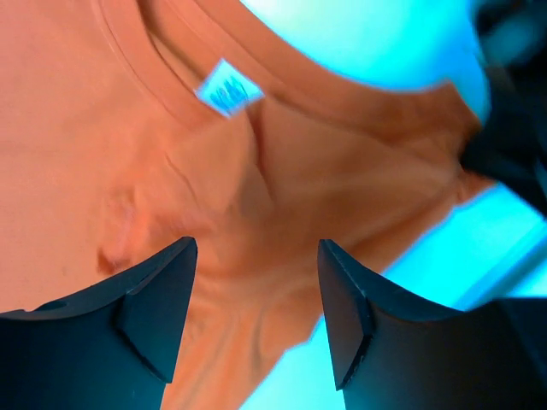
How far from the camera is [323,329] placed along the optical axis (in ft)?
0.801

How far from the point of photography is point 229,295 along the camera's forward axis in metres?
0.229

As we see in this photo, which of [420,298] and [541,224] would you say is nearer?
[420,298]

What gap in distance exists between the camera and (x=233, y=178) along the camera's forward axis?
19.5 centimetres

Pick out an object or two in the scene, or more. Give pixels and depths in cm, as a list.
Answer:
- shirt (282,162): 19.1 cm

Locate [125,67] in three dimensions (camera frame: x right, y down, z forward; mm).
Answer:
(-75, -75, 176)

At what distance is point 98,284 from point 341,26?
159mm

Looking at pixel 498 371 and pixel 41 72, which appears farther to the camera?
pixel 41 72

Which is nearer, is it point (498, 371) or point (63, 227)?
point (498, 371)

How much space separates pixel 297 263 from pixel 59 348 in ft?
0.567

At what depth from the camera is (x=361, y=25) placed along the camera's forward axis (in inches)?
6.54

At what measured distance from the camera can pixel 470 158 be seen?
6.93 inches

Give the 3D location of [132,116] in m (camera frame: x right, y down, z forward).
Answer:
(-0.076, -0.051, 0.187)

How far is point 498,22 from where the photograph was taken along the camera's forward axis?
88 mm

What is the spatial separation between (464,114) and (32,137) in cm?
24.2

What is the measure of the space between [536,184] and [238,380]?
23.9 cm

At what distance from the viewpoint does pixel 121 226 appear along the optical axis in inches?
8.49

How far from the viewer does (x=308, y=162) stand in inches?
7.48
